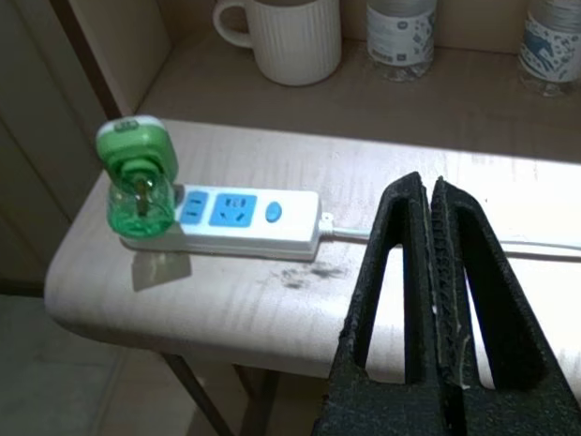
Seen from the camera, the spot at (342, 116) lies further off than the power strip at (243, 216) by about 10.0 centimeters.
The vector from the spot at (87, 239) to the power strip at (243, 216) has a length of 14.1 centimeters.
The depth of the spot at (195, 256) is 52.2 centimeters.
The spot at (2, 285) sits 135.9 centimeters from the camera.
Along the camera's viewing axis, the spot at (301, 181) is 56.3 centimeters out.
